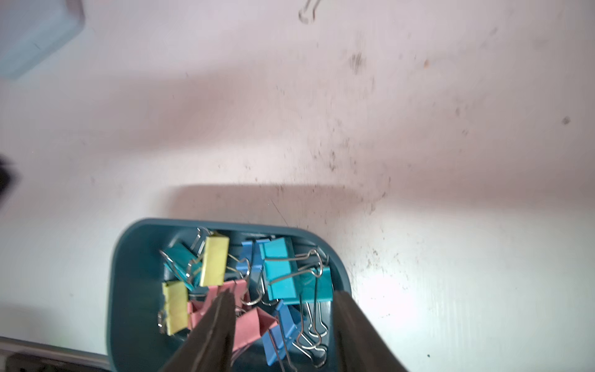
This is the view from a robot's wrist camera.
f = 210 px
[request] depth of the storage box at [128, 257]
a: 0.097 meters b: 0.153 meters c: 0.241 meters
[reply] c: 0.241 meters
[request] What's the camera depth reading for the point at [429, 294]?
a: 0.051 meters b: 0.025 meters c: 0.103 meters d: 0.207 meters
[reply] d: 0.207 meters
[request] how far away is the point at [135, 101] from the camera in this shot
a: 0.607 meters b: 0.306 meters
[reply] b: 0.306 meters
